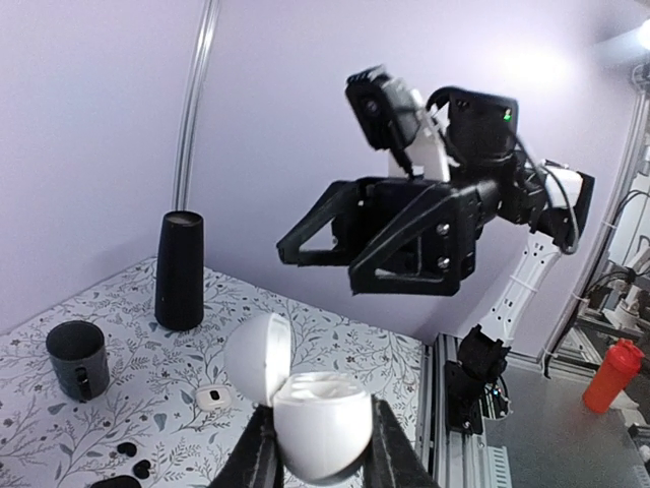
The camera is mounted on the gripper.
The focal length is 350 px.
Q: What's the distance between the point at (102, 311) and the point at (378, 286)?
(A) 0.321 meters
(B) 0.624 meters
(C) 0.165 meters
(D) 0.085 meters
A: B
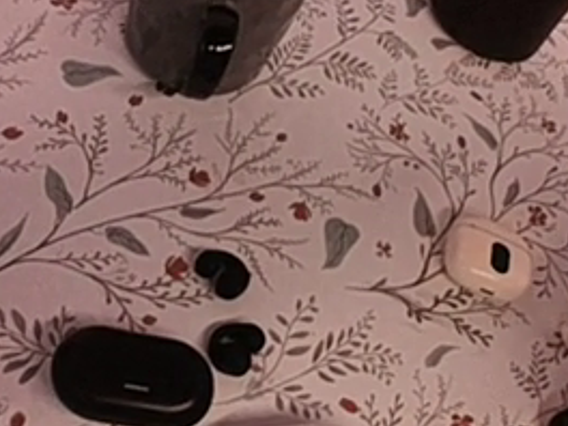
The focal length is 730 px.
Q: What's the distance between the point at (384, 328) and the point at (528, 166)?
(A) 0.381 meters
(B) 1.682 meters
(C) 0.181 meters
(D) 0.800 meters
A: C
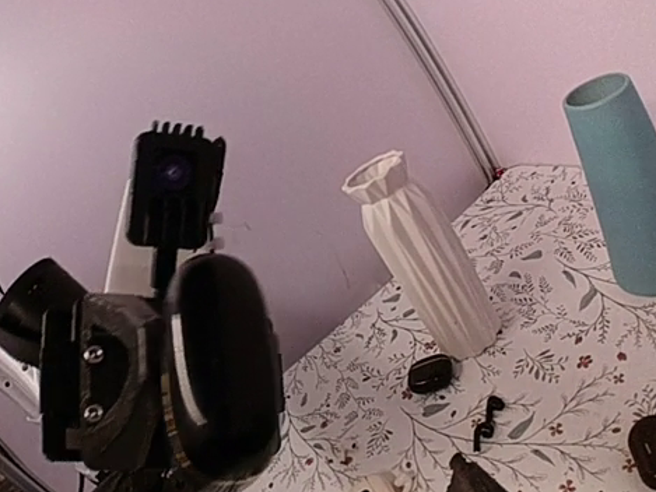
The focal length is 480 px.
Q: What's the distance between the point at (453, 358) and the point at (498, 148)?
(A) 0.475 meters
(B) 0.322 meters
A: A
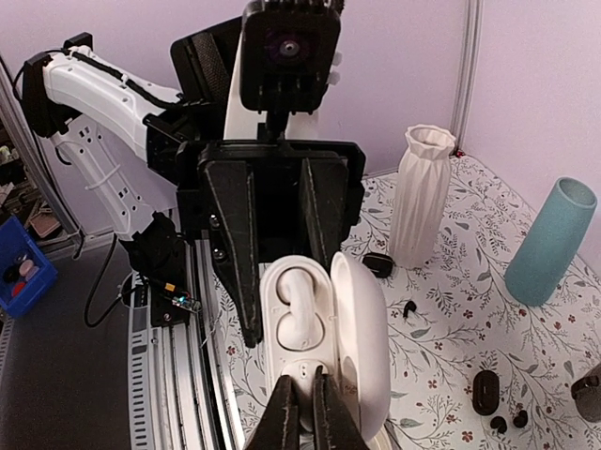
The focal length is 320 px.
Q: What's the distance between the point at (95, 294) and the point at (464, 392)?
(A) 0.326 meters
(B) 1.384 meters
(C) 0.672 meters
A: C
